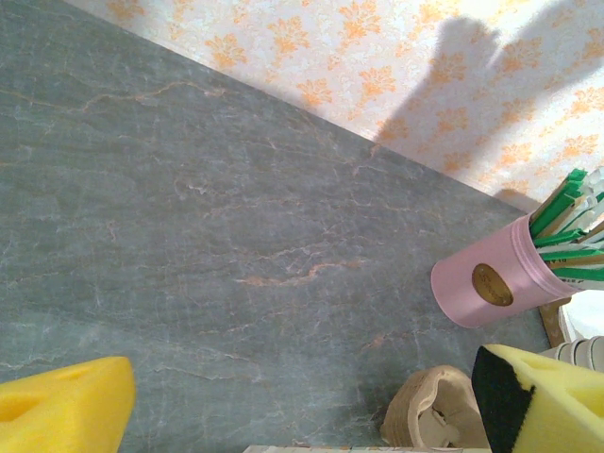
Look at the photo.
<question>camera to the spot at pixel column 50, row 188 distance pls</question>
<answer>36.0 centimetres</answer>
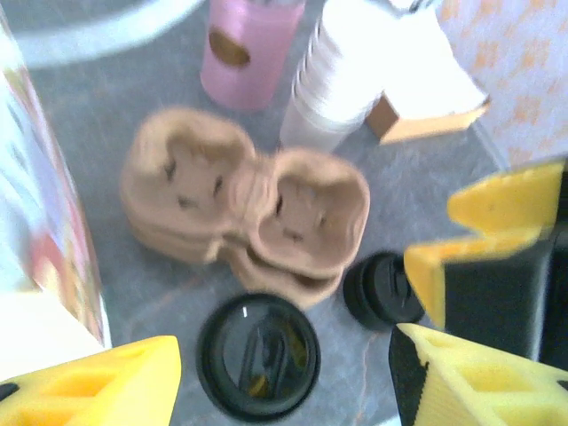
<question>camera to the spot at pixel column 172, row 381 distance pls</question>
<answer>9.0 centimetres</answer>
